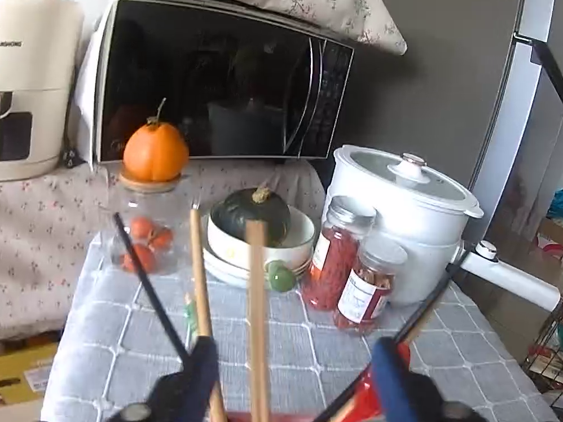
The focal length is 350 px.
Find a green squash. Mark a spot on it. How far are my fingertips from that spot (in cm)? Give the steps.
Where the fingertips would meet: at (293, 348), depth ≈ 13.1 cm
Green squash: at (251, 203), depth ≈ 45.3 cm
Ahead = object depth - fingertip depth = 45.3 - 13.1 = 32.2 cm
Right of the fingertips ≈ -5.6 cm
Down from the fingertips ≈ -10.6 cm
Straight-line distance = √(ahead² + right² + down²) = √(32.2² + (-5.6)² + (-10.6)²) = 34.4 cm
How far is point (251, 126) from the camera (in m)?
0.56
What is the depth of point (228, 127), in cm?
54.0
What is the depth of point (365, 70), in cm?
77.7
